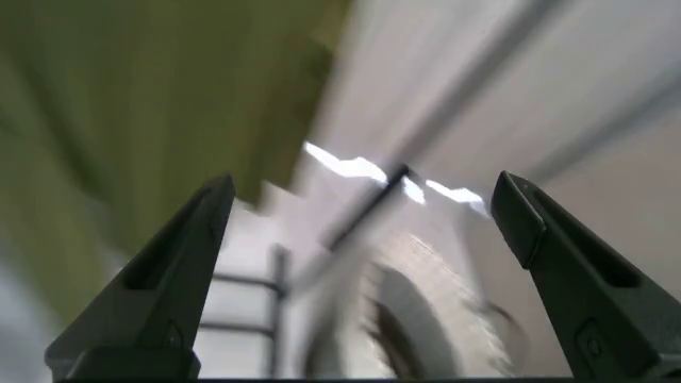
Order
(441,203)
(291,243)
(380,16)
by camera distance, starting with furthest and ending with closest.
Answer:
(441,203), (291,243), (380,16)

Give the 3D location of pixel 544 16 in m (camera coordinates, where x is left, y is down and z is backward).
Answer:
(-0.580, -0.487, -0.938)

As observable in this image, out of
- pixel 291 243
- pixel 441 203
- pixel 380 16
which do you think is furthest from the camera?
pixel 441 203

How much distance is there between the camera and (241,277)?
3.508 feet

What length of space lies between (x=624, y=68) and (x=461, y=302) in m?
0.940

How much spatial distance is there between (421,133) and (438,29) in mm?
423

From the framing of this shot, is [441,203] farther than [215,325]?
Yes

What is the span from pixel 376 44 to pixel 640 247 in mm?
995

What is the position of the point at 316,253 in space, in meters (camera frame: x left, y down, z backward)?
(0.073, 0.226, -1.230)

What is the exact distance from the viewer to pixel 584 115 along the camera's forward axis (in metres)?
1.239

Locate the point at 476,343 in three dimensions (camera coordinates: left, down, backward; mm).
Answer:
(-331, 362, -801)

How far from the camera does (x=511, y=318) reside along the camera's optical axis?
1.322m

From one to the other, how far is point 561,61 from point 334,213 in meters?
0.927

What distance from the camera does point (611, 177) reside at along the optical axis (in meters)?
1.112

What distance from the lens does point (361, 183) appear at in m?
1.527

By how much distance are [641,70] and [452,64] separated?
2.054 ft

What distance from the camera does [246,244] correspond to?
1.138 meters

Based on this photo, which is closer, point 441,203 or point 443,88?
point 443,88

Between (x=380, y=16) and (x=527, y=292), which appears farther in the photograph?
(x=527, y=292)

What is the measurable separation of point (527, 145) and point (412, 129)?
500 mm

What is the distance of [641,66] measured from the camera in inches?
42.04

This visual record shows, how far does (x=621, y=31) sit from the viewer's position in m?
0.973

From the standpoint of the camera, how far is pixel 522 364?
1.242 metres
